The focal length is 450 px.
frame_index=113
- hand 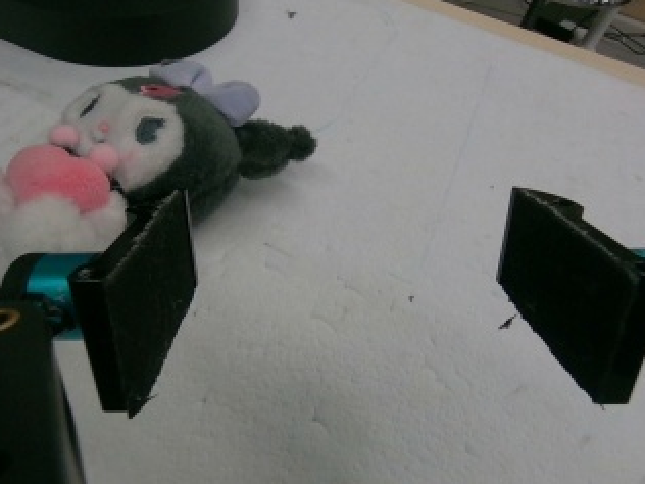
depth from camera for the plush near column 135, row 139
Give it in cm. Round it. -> 15
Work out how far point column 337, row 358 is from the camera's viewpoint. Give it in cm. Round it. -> 16
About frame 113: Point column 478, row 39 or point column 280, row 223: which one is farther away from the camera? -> point column 478, row 39
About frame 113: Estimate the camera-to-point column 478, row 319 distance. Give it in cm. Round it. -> 18
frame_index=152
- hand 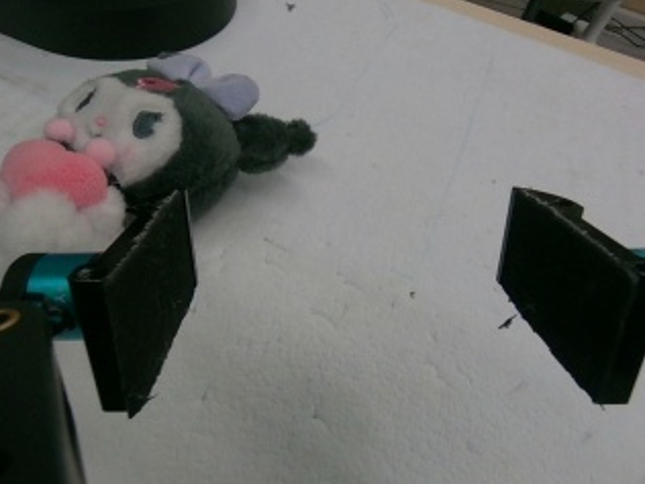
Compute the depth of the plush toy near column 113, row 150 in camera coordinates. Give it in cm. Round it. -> 14
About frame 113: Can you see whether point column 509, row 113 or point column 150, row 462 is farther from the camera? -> point column 509, row 113
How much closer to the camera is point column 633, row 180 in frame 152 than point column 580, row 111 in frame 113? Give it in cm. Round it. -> 4
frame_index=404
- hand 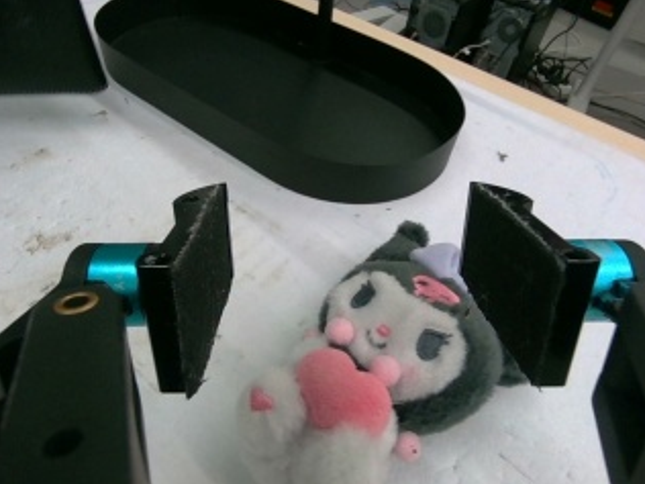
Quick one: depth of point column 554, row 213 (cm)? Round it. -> 28
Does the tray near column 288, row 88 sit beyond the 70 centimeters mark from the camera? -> No.
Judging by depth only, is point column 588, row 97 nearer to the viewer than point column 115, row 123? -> No.
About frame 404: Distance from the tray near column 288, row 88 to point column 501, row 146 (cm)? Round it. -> 16
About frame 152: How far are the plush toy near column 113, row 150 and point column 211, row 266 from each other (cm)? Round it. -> 6
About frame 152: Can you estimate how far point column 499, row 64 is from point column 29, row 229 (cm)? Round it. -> 30
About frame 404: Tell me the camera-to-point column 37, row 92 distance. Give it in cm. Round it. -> 27
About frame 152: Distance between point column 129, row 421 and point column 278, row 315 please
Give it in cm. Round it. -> 6
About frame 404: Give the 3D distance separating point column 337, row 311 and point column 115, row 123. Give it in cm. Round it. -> 22
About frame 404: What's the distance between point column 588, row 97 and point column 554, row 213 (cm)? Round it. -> 161
